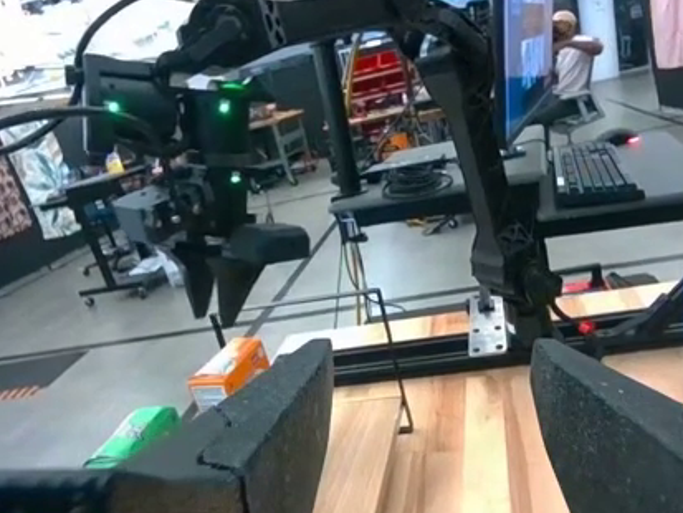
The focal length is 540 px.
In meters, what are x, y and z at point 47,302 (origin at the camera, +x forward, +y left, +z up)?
(4.908, 2.576, -0.403)

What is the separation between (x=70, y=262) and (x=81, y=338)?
2540 millimetres

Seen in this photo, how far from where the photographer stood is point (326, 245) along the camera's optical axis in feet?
14.337

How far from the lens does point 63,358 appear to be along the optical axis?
353.1cm

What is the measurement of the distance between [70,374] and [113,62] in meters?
3.285

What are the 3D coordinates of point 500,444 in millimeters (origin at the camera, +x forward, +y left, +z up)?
(546, -167, -197)

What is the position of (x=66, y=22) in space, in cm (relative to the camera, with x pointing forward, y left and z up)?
(539.2, 262.3, 224.9)

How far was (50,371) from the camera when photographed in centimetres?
338.0

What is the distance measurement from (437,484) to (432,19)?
1.491 feet

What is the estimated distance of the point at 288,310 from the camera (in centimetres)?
339.7

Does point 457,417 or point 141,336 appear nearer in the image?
point 457,417

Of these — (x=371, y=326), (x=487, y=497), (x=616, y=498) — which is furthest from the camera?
(x=371, y=326)

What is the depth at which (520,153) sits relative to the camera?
1.212 metres

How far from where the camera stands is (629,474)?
6.7 cm

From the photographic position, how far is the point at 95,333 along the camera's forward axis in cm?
380.7

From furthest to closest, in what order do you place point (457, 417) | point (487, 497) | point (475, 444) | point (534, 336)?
point (534, 336)
point (457, 417)
point (475, 444)
point (487, 497)

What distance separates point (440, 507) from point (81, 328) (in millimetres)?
4017

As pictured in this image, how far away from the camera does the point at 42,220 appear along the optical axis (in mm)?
5703

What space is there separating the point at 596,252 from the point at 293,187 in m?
3.759

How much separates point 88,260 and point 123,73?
19.442 feet

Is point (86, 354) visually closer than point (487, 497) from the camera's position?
No

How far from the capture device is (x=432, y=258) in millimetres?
3496

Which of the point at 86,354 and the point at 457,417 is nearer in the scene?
the point at 457,417
